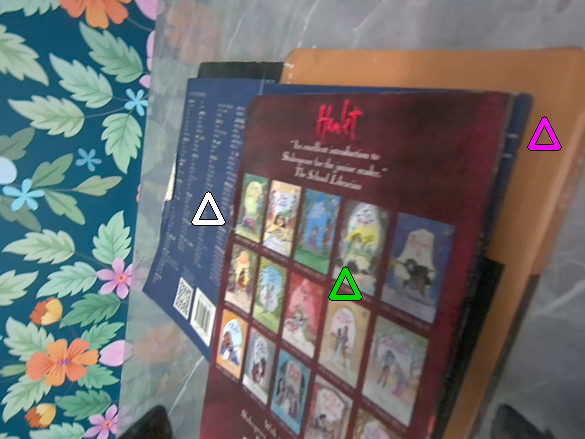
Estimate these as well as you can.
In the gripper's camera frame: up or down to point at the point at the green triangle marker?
Up
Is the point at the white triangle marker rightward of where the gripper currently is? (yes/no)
No
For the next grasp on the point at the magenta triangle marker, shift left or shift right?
Right
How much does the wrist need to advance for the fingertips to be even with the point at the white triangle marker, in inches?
~6.4 inches
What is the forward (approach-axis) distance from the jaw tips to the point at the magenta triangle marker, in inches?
~1.6 inches
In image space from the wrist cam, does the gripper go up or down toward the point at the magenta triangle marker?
Up
